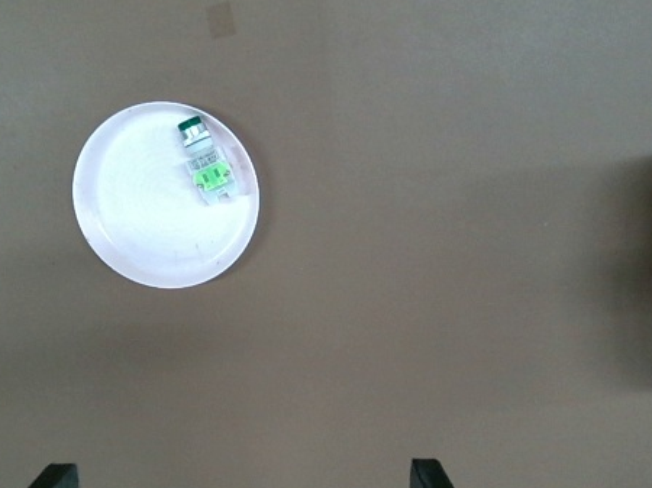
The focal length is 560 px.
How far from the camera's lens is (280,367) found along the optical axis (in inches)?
24.03

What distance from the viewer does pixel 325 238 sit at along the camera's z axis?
583 millimetres

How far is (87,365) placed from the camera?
60.0 cm

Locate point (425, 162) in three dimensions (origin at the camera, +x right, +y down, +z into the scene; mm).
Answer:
(98, -81, 572)

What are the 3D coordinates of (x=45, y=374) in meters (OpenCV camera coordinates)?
(-0.313, 0.146, 0.599)

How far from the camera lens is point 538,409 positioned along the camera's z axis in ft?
2.084

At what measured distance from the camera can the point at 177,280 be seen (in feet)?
1.883

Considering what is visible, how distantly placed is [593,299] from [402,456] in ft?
0.886

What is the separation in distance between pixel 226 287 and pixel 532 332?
1.085 feet

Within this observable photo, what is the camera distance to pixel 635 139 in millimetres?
578

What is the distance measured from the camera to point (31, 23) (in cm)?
52.4

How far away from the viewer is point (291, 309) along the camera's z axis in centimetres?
59.7

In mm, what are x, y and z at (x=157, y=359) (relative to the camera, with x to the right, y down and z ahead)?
(-186, 128, 602)

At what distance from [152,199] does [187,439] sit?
0.277 metres

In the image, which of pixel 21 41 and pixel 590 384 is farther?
pixel 590 384

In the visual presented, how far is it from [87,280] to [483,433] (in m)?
0.468

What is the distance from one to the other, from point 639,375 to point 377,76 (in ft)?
1.416

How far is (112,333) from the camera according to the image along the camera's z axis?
594mm

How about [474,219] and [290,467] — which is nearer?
[474,219]

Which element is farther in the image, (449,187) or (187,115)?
(449,187)

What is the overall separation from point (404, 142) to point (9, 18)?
40.3cm
